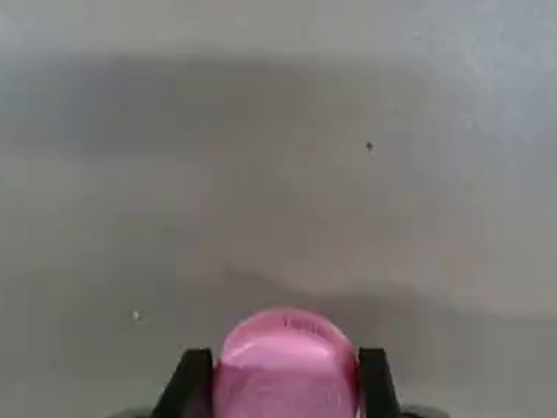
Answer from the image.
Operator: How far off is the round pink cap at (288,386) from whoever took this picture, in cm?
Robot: Approximately 15.2 cm.
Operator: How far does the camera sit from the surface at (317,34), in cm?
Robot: That's 17.5 cm.
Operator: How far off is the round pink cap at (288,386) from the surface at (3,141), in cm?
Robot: 12.4 cm or so.
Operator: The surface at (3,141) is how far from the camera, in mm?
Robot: Its depth is about 196 mm.
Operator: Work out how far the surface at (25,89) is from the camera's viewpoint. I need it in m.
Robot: Close to 0.191 m.
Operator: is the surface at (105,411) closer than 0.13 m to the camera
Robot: No
